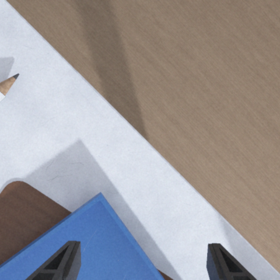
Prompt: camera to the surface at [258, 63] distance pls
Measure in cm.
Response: 134.2 centimeters.

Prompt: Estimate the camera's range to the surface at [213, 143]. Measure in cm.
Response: 130.0 centimeters.

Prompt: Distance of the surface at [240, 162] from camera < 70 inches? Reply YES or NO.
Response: YES.

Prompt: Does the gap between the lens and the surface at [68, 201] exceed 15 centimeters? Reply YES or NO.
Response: YES.

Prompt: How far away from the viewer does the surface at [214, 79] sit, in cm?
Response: 131.4 centimeters.

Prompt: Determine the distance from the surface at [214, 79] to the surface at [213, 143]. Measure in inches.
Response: 10.1 inches.

